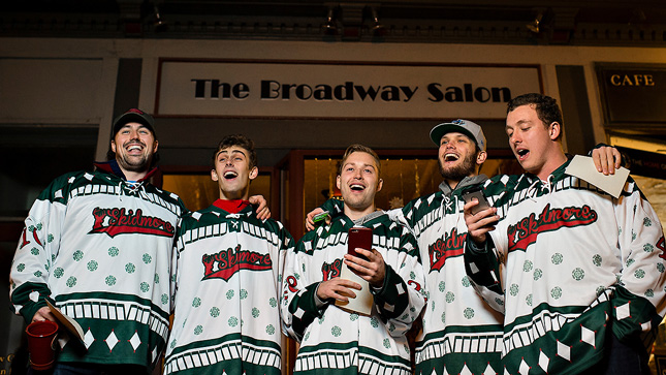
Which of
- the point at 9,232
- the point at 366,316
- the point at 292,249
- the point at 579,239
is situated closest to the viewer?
the point at 579,239

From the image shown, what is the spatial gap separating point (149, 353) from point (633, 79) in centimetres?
528

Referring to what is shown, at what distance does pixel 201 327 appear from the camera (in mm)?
2949

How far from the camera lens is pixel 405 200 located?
620cm

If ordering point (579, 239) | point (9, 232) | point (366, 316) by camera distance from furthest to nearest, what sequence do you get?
point (9, 232) → point (366, 316) → point (579, 239)

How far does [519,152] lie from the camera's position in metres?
2.72

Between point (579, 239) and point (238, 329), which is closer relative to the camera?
point (579, 239)

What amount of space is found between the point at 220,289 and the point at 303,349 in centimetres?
54

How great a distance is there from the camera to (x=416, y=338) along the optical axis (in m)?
3.05

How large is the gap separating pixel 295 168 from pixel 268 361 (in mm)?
2403

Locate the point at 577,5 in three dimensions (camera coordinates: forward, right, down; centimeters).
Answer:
(589, 244, -181)

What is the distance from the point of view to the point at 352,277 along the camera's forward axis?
2.75 meters

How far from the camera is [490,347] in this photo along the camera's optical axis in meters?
2.72

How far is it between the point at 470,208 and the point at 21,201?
4.58 m

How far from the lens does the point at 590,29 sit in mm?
6121

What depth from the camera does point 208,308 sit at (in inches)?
118

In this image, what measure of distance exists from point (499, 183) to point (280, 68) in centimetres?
329

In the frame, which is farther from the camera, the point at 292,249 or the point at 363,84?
the point at 363,84

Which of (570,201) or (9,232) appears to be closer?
(570,201)

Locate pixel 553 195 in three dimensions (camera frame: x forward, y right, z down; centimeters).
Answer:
(251, 94, 4)

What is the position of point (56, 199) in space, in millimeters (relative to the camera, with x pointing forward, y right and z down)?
(3035, -1422, 64)

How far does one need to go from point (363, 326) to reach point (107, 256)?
1.30 m

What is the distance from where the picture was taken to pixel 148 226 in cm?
306
